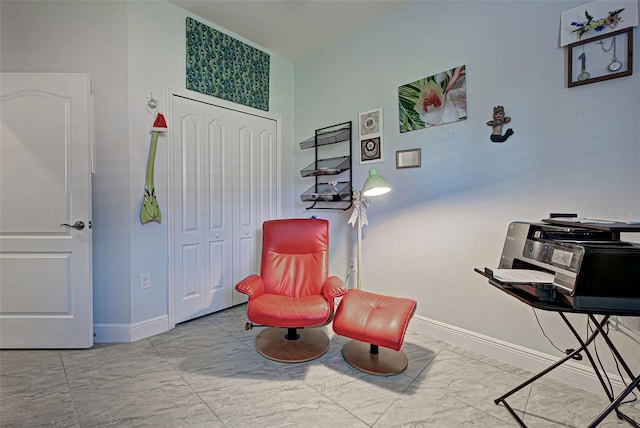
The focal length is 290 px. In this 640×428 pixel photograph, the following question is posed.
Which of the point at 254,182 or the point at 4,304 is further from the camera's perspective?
the point at 254,182

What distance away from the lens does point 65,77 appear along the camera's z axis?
2154mm

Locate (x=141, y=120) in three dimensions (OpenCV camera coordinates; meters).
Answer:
(-1.46, -0.77, 2.38)

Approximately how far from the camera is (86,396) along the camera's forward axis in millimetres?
1658

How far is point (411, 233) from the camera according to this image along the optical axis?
98.3 inches

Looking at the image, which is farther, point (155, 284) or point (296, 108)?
point (296, 108)

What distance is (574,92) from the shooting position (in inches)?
68.1

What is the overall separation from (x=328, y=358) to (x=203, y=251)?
157 centimetres

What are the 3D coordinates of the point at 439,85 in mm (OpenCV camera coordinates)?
(944, -1015, 2293)

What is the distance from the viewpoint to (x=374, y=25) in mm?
2701

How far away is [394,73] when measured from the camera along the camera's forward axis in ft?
8.44

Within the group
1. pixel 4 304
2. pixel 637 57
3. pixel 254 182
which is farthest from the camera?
pixel 254 182

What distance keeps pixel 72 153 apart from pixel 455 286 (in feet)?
10.1

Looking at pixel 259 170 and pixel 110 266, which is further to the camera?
pixel 259 170

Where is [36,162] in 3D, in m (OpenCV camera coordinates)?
(-2.12, -0.39, 2.17)

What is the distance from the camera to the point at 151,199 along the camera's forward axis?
2400mm

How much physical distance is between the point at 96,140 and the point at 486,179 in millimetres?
2981

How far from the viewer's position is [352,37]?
2.89m

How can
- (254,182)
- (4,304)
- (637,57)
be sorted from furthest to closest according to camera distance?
(254,182) > (4,304) > (637,57)

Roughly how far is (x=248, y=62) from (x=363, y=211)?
204 centimetres

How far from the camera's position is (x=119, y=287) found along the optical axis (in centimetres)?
233

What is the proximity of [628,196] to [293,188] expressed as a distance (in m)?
2.83

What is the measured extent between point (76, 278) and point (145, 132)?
125 cm
